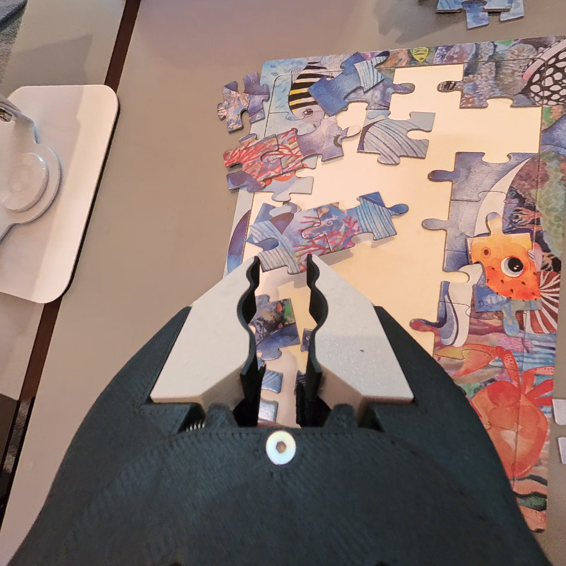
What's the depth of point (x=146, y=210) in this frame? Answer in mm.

About 216 millimetres

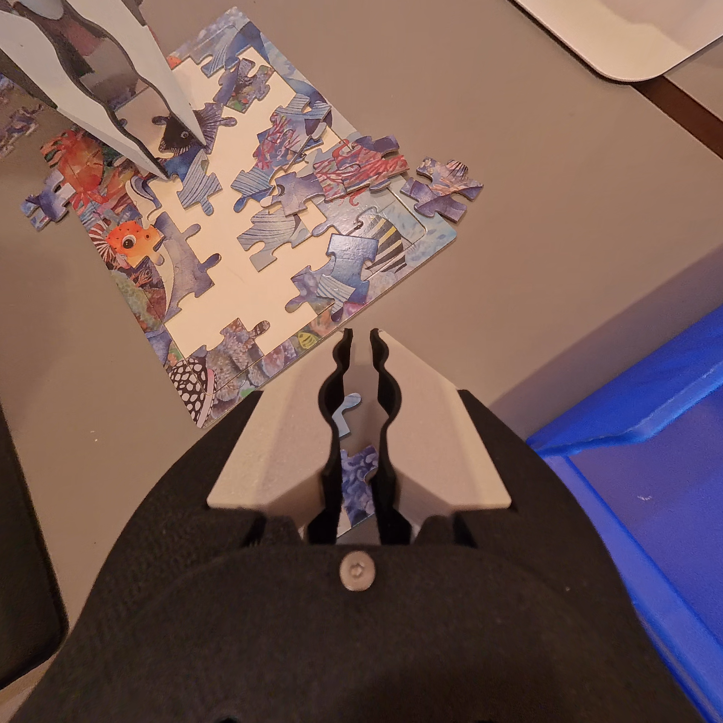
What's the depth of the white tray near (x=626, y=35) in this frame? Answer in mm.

About 212 millimetres

